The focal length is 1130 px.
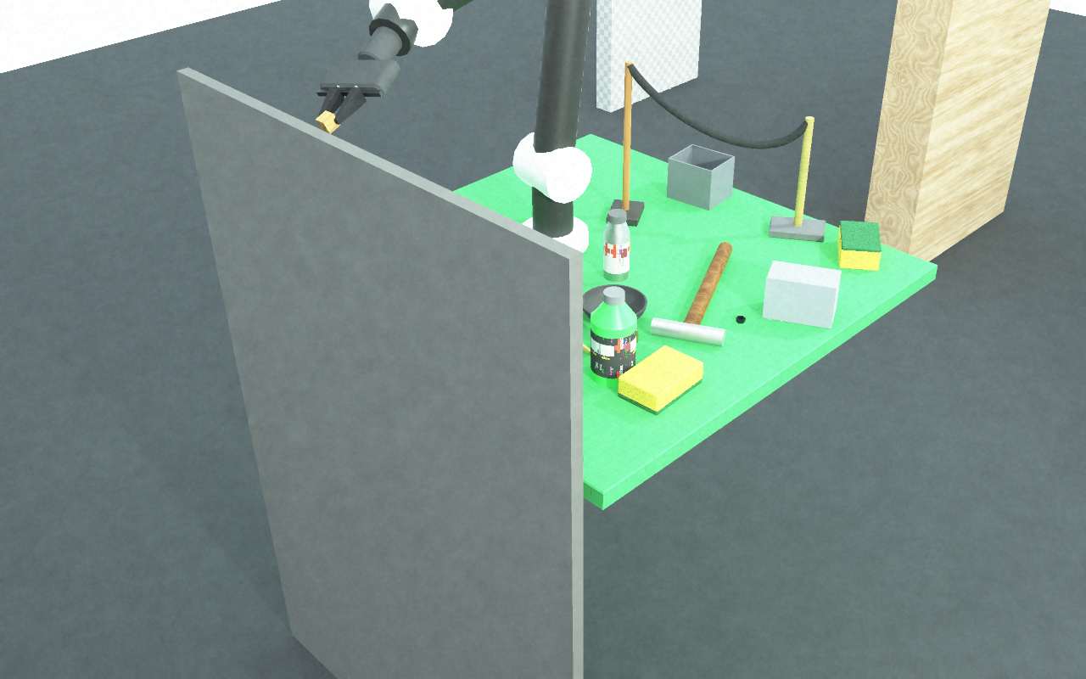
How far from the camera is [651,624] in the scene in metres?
2.350

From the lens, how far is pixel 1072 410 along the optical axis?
2928 millimetres

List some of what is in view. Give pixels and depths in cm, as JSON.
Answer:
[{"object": "bin", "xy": [700, 176], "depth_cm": 205.0}]

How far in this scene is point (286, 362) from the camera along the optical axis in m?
1.816

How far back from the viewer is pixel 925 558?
249.2cm

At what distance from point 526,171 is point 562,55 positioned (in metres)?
0.206

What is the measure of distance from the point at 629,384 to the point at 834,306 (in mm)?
373

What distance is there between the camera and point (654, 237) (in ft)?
6.532

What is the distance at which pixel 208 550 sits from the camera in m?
2.561

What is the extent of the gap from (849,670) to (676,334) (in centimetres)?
94.3

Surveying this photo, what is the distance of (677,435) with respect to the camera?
1.520 m

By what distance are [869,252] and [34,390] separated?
7.581 ft

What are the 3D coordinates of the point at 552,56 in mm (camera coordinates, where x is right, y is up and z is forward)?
(15, 442, 1770)

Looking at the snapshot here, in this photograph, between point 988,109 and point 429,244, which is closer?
point 429,244

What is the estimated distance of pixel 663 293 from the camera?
6.007 ft

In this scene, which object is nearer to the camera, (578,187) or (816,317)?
(816,317)

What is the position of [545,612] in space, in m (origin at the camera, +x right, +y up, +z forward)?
(0.003, -0.366, 1.521)

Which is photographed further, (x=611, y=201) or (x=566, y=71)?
(x=611, y=201)
